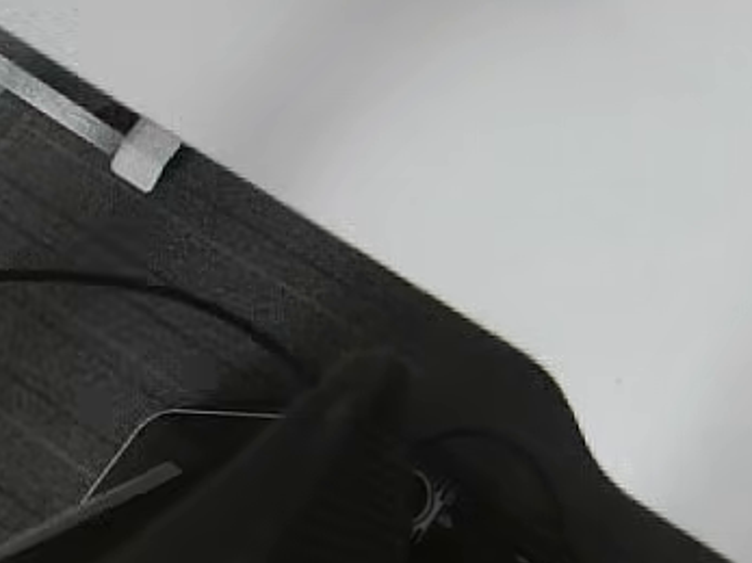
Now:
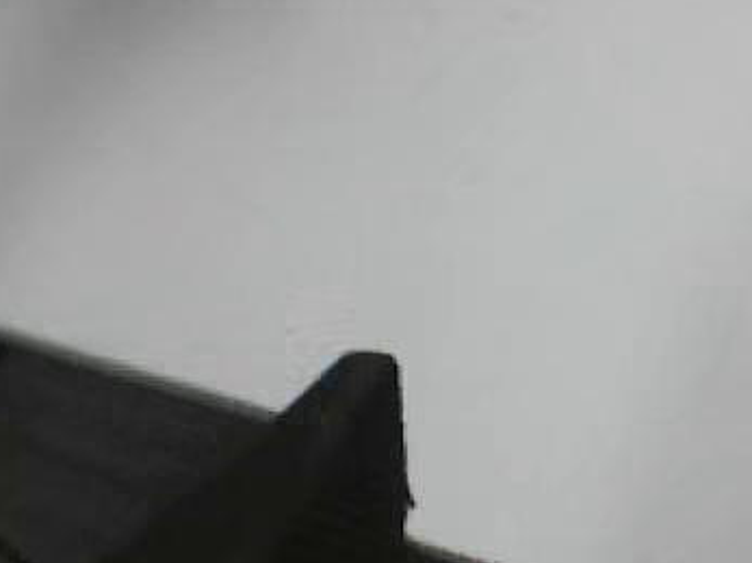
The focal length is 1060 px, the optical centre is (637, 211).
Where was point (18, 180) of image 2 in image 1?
[344, 100]
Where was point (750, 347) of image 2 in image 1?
out of view
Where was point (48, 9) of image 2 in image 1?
out of view
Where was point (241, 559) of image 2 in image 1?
on the gripper
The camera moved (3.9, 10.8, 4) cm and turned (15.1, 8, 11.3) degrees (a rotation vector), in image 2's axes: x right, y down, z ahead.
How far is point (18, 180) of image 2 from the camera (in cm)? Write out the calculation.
Match in image 1: (344, 100)
Lens distortion: small
Without the rotation = (344, 100) rotated by (-15.1, -8, -11.3) degrees = (183, 461)
Parallax in y = 461 − 180 = 281 px
Pixels from centre = 461 − 211 = 250 px
Depth = (focal length × move down − pixels from centre × move ahead) / parallax = (1060 × 10.8 − 250 × 4) / 281 = (11448 − 1000) / 281 = 10448 / 281 = 37.2 cm
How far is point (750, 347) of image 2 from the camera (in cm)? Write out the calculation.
Match in image 1: out of view, so can't triangulate
Estimated depth ≈ 33.3 cm
